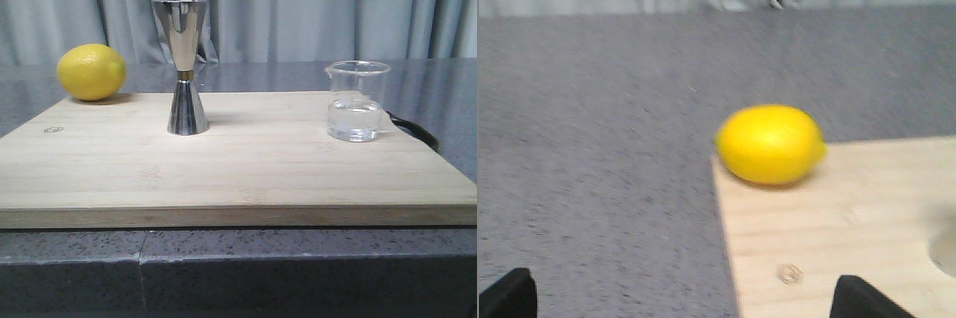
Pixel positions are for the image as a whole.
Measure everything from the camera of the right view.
side offset the wooden board located at (x=871, y=250) (centimetres; count right as positive) = 14.4
side offset the lemon located at (x=770, y=144) (centimetres; positive means right) = 6.8
the wooden board located at (x=871, y=250) depth estimate (centimetres) = 34.9
